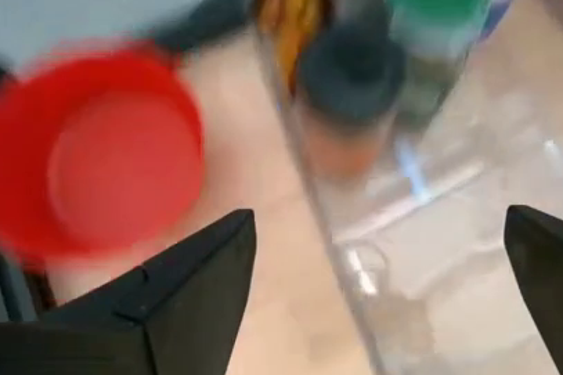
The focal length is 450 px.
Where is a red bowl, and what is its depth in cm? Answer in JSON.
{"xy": [83, 152], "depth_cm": 27.4}
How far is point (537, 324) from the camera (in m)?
0.092
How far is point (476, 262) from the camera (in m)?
0.261
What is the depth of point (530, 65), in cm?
30.0
